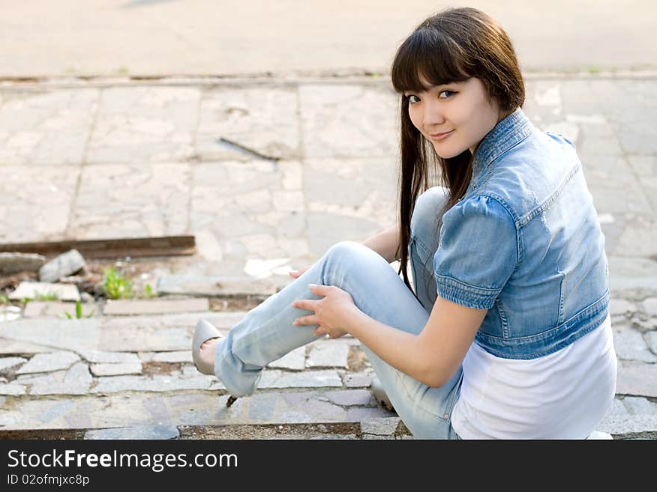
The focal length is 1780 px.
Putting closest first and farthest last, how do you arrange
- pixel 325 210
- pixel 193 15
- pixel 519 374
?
pixel 519 374 < pixel 325 210 < pixel 193 15

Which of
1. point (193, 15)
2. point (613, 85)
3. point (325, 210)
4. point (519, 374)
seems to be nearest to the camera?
point (519, 374)

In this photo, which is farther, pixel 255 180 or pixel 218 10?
pixel 218 10

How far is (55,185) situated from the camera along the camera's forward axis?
10040 millimetres

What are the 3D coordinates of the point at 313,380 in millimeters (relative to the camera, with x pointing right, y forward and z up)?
(-51, 5934, -448)

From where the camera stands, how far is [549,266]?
3.79 metres

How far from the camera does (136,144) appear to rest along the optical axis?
10938mm

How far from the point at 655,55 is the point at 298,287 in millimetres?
9801

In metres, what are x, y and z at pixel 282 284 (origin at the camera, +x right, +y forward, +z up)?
(-0.21, 8.18, -0.18)

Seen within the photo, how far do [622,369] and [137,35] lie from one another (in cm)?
936

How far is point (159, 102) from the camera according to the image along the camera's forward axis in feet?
39.7

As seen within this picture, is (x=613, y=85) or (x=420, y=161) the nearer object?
(x=420, y=161)

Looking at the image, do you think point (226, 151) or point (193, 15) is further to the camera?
point (193, 15)

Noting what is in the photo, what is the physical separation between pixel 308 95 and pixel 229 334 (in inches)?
289

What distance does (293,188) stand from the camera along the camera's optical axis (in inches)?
398

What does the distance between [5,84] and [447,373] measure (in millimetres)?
9122

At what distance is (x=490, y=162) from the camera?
3.94 metres

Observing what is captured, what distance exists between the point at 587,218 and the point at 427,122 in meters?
0.42

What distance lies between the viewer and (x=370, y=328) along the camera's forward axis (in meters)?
4.31

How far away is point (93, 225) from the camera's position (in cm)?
930

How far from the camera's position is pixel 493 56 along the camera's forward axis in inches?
149

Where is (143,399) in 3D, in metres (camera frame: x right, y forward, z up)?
(-0.58, 5.61, -0.49)

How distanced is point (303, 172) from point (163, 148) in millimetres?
976
